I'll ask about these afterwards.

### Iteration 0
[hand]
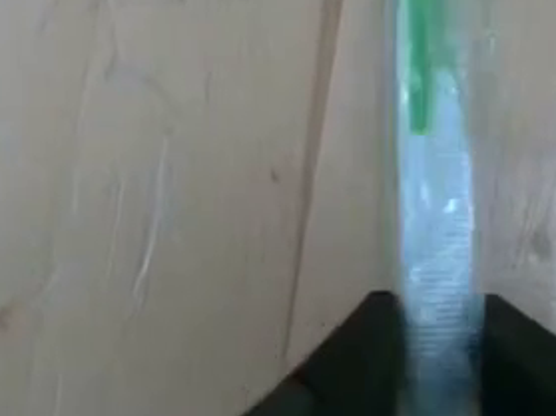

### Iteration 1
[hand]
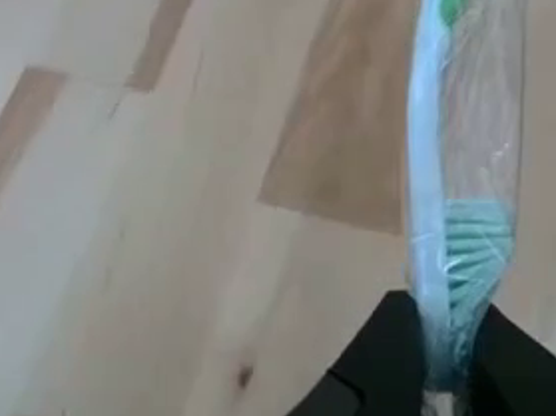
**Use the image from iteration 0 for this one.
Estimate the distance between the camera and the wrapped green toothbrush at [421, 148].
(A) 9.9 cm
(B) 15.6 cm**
(A)

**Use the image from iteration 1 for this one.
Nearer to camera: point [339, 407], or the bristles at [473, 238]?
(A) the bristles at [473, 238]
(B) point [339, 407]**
(B)

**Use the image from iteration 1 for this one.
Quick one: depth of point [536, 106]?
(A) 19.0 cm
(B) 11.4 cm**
(A)

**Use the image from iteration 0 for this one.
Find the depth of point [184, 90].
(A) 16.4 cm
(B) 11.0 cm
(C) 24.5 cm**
(B)

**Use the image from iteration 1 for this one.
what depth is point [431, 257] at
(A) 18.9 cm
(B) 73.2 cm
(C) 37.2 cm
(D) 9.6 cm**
(D)

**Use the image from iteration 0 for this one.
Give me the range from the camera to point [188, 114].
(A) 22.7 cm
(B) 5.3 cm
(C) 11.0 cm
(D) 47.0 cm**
(C)

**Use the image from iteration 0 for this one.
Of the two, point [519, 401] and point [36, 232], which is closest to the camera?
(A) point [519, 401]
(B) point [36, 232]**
(A)

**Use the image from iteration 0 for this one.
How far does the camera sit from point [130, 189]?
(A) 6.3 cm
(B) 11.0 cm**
(B)

